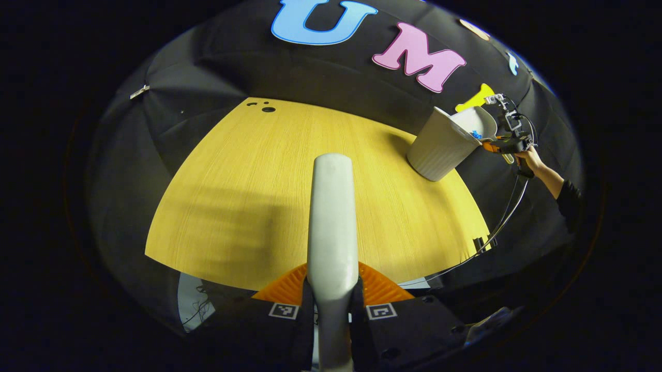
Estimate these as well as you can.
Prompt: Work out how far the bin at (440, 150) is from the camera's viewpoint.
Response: 41.5 cm.

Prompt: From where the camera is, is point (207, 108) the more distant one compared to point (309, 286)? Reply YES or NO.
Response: YES.

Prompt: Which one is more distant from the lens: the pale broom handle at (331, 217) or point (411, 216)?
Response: Point (411, 216).

